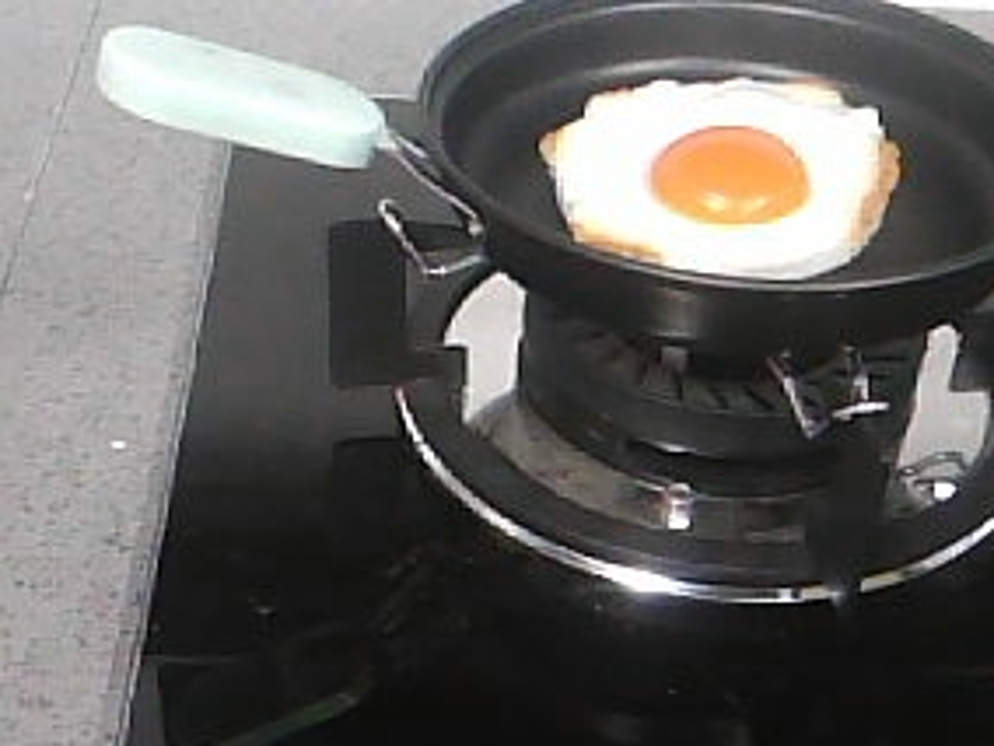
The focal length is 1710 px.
Query: Suppose the fried egg seen at <747, 173> is to be moved into the pale green handle's column of the photo. Is the needed shift toward the right?
Result: no
Query: Which direction, left or right, would a camera pan that heads away from the pale green handle?
Result: right
Query: Which side border of the image, right or left, has less space between it and the fried egg seen at <747, 173>?
Result: right
